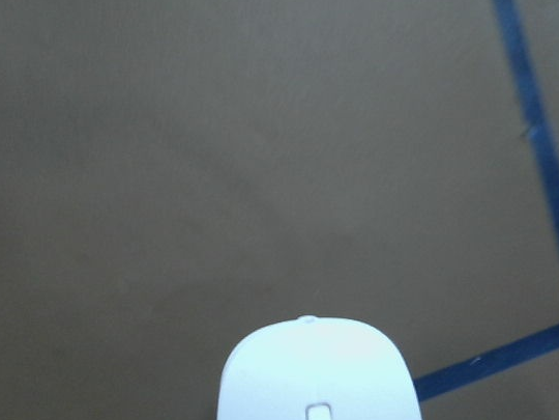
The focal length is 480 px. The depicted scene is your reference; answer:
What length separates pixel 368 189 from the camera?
0.191 metres

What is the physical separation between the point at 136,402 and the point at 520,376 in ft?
0.506

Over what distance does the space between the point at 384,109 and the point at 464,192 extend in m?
0.047

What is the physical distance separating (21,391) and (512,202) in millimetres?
205

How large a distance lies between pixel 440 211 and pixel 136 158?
12.1 cm

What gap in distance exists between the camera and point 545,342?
197mm

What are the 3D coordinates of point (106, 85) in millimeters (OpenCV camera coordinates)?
(-65, -46, 181)

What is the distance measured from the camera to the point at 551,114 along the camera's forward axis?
0.650ft

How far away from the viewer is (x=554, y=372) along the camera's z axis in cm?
19.7

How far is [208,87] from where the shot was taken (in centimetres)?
18.5

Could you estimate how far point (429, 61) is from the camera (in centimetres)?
19.2

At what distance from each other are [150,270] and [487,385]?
14.3 cm

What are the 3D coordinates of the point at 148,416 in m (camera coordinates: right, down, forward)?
(-0.050, 0.079, 0.184)

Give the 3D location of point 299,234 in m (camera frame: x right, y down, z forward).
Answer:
(0.008, 0.010, 0.189)

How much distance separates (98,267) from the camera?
7.16 inches

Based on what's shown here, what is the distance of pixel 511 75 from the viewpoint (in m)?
0.196

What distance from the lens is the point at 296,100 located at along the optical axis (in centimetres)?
18.8
